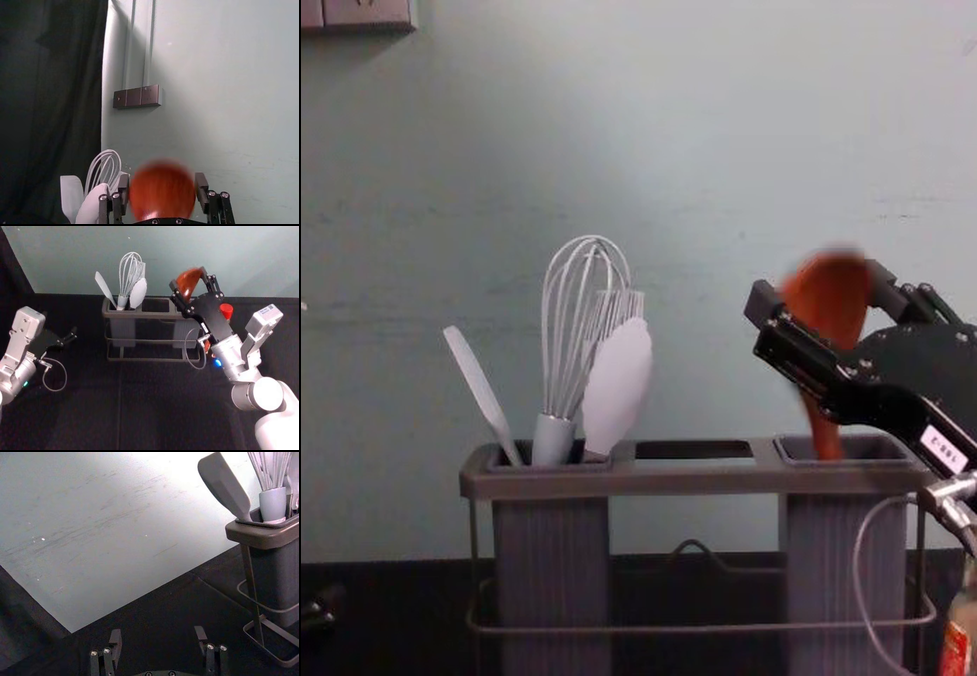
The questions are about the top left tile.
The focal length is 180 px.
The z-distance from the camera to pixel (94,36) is 1.016 m.
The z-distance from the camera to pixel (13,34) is 0.729 m.
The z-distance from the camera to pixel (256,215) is 0.575 m.
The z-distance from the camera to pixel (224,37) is 0.724 m.
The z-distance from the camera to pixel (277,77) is 0.606 m.
